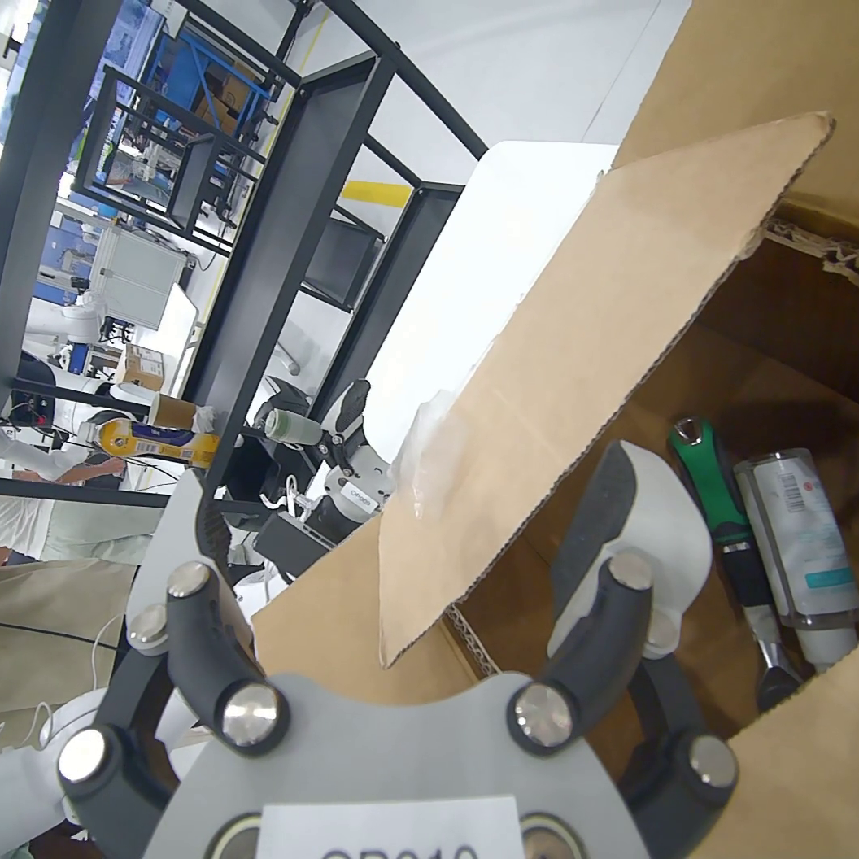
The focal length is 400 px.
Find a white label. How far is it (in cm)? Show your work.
Pixel: (448, 827)
Edges: (261, 827), (519, 827)
Apparent span = 519 - 261 = 258 px
Real span ≈ 3.6 cm
Distance = focal length · real span / apparent span = 400 · 3.6 / 258 = 5.6 cm
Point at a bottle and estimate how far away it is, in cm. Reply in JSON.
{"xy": [119, 437], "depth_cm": 62.1}
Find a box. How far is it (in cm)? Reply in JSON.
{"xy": [141, 365], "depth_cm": 153.7}
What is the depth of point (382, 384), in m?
0.556
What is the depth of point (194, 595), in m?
0.079
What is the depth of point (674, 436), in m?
0.262
